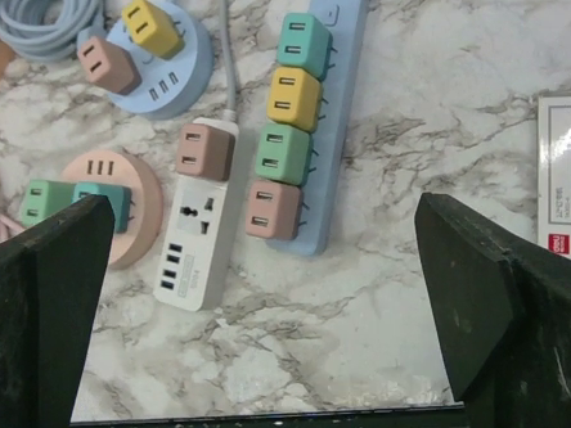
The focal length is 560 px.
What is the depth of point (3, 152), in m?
0.60
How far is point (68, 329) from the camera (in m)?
0.12
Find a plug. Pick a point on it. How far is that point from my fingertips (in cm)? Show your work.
Where the fingertips would meet: at (265, 206), depth ≈ 14.9 cm
Plug: at (205, 149), depth ≈ 42.0 cm
Forward = object depth - fingertip depth = 42.0 - 14.9 = 27.1 cm
Right of the fingertips ≈ -5.8 cm
Down from the fingertips ≈ -0.9 cm
Straight-line distance = √(forward² + right² + down²) = √(27.1² + (-5.8)² + (-0.9)²) = 27.7 cm
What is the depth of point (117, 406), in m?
0.49
